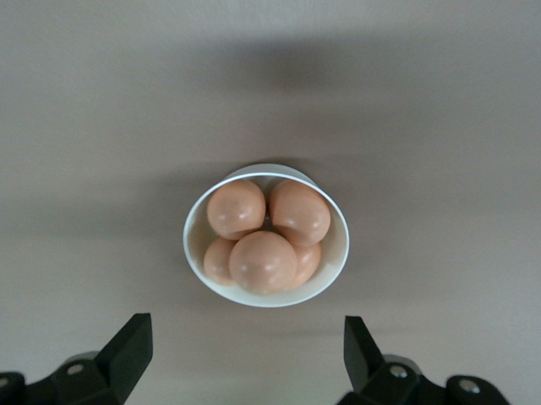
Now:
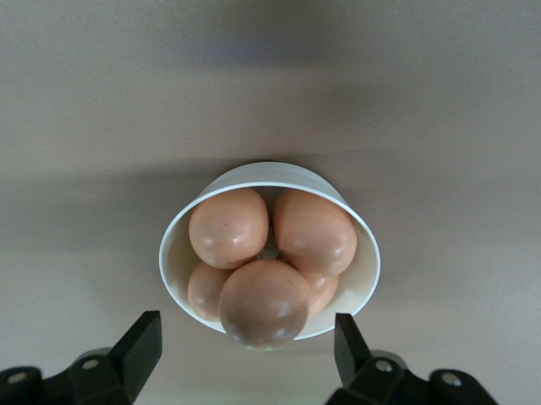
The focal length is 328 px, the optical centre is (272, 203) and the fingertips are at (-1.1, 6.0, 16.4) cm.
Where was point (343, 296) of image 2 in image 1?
[324, 269]
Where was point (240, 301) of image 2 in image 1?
[244, 257]
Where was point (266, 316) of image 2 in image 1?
[264, 266]
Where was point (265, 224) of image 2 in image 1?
[263, 206]
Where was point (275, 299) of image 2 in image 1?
[270, 255]
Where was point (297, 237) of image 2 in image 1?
[287, 214]
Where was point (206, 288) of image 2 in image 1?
[218, 258]
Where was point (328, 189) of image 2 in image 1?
[310, 180]
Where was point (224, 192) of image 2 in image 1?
[233, 181]
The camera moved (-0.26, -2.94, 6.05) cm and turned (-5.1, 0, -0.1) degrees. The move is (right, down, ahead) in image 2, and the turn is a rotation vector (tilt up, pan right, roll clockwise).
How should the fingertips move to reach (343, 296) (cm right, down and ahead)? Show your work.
Match in image 1: (324, 269)
Lens distortion: small
Corrected for the turn = (324, 269) rotated by (5.1, 0, 0.1) degrees = (323, 239)
Parallax in y = 239 - 296 = -57 px
Pixels from centre = 239 - 203 = 36 px
Depth = (focal length × move down - pixels from centre × move ahead) / parallax = (328 × (-2.94) - 36 × 6.05) / (-57) = (-964.32 - 217.8) / (-57) = -1182.12 / (-57) = 20.7 cm
Right of the camera = (x - centre x) × depth / focal length = (343 - 272) × 20.7 / 328 = 4.5 cm
Down from the camera = (y - centre y) × depth / focal length = (296 - 203) × 20.7 / 328 = 5.9 cm
Offset = (right, down, depth) - fingertips = (4.5, 5.9, 20.7) - (-1.1, 6.0, 16.4) = (5.6, -0.1, 4.3) cm
Would closing now pinch that exact spot? no
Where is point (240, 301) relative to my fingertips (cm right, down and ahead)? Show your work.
Match in image 1: (244, 257)
Lens distortion: small
Corrected for the turn = (244, 257) rotated by (5.1, 0, 0.1) degrees = (244, 227)
Parallax in y = 227 - 301 = -74 px
Pixels from centre = 227 - 203 = 24 px
Depth = (focal length × move down - pixels from centre × move ahead) / parallax = (328 × (-2.94) - 24 × 6.05) / (-74) = (-964.32 - 145.2) / (-74) = -1109.52 / (-74) = 15.0 cm
Right of the camera = (x - centre x) × depth / focal length = (240 - 272) × 15.0 / 328 = -1.5 cm
Down from the camera = (y - centre y) × depth / focal length = (301 - 203) × 15.0 / 328 = 4.5 cm
Offset = (right, down, depth) - fingertips = (-1.5, 4.5, 15.0) - (-1.1, 6.0, 16.4) = (-0.4, -1.5, -1.4) cm
Would closing now pinch that exact spot? maybe
